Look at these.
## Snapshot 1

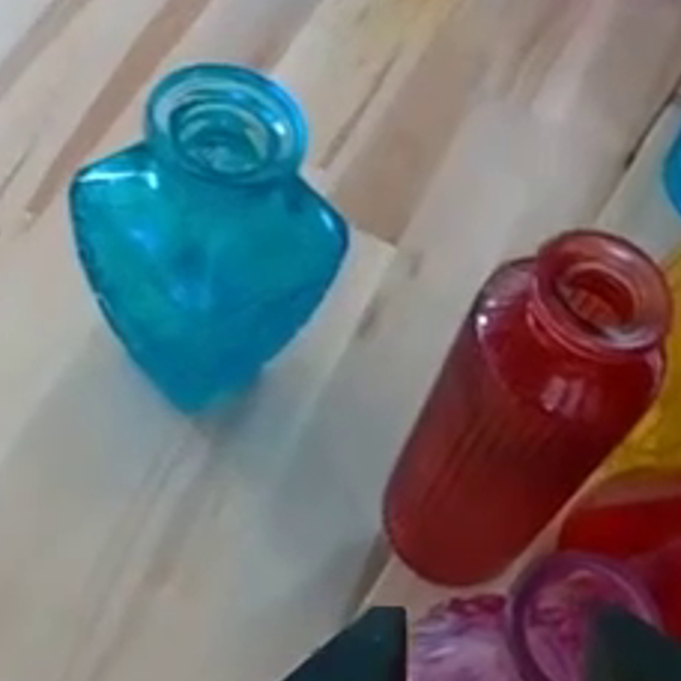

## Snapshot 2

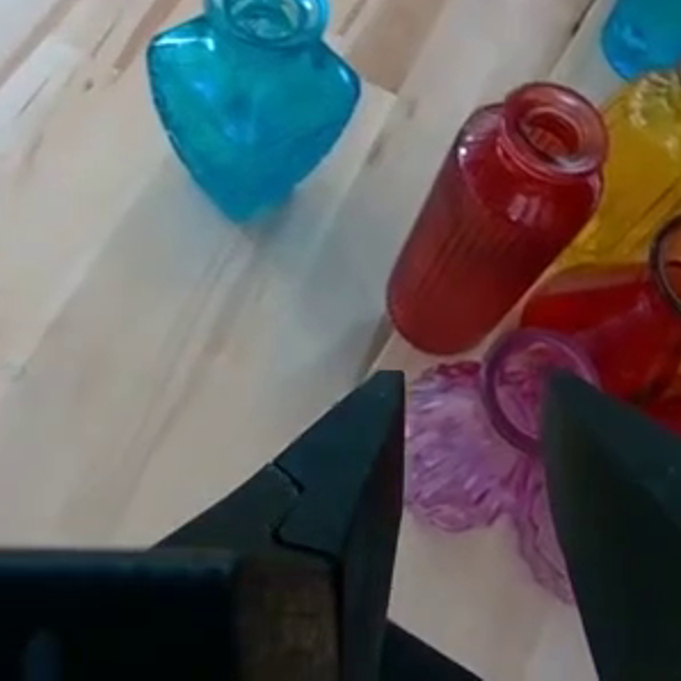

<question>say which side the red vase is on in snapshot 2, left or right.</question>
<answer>right</answer>
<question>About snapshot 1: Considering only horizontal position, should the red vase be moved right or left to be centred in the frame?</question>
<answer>left</answer>
